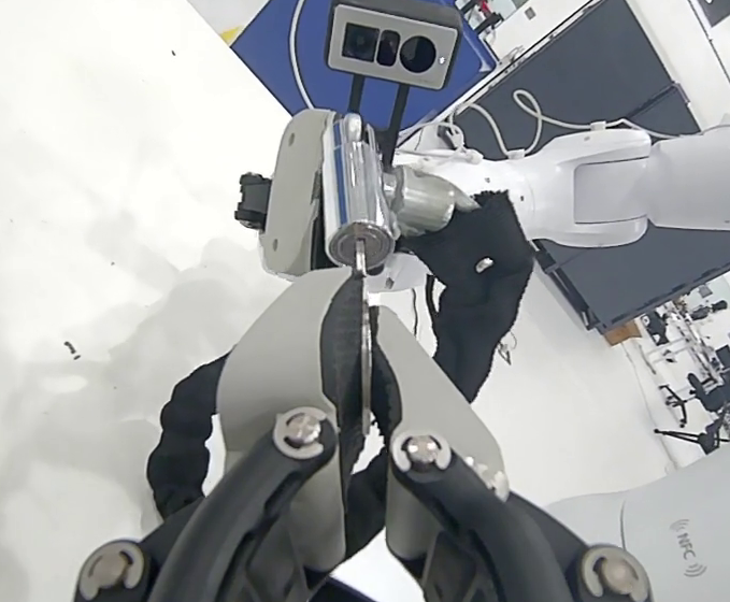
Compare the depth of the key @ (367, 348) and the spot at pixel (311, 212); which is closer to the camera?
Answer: The key @ (367, 348).
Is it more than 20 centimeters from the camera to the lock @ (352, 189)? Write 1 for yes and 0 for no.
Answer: 0
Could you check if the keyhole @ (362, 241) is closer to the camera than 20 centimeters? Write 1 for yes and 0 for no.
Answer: 1
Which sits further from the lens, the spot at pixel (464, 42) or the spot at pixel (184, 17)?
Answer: The spot at pixel (464, 42).
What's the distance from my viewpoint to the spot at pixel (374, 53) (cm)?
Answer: 26 centimeters.
